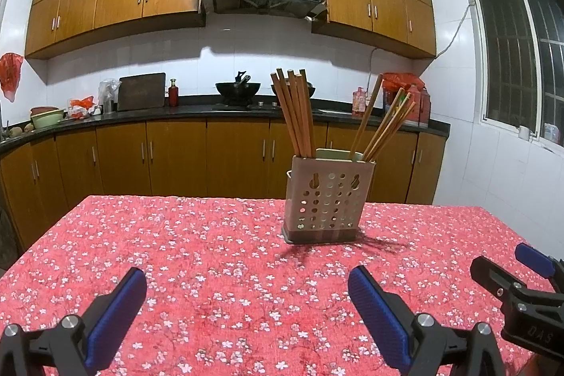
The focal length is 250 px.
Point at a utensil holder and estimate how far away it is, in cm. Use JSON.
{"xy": [327, 187], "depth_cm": 35.0}
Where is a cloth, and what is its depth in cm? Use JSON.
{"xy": [248, 336], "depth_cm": 22.5}
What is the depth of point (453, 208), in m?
0.55
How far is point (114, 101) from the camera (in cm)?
172.2
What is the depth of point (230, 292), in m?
0.28
